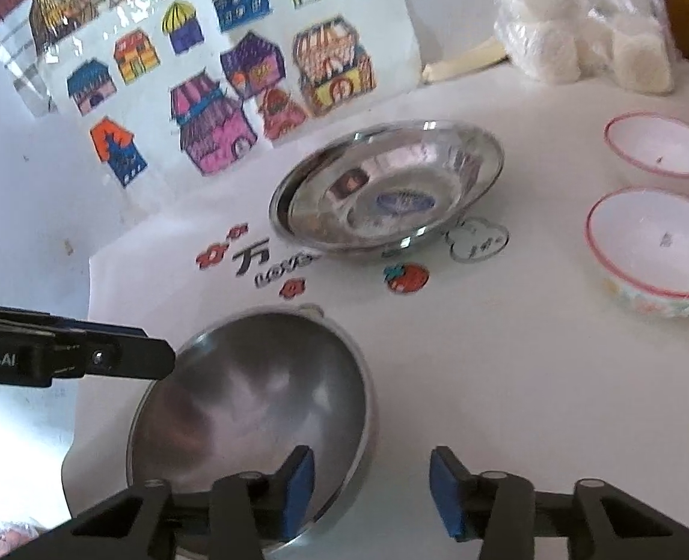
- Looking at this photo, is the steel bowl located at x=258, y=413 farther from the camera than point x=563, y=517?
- yes
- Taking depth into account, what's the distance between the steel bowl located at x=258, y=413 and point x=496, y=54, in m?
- 0.472 m
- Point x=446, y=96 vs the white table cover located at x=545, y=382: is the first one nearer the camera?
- no
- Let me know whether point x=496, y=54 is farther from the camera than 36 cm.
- yes
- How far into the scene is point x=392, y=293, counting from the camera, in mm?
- 272 mm
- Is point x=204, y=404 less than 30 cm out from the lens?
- yes
